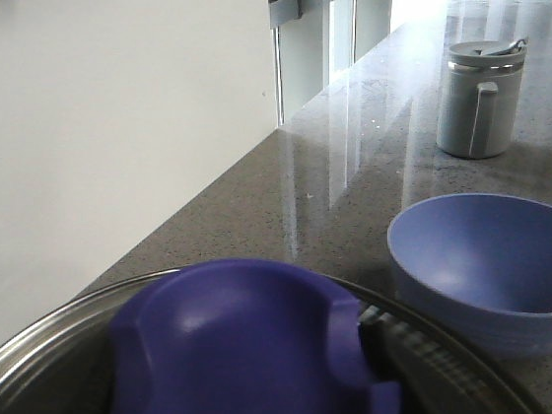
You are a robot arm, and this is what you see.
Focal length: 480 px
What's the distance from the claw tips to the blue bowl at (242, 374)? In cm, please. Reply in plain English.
Distance from the fingertips to the blue bowl at (242, 374): 0.7 cm.

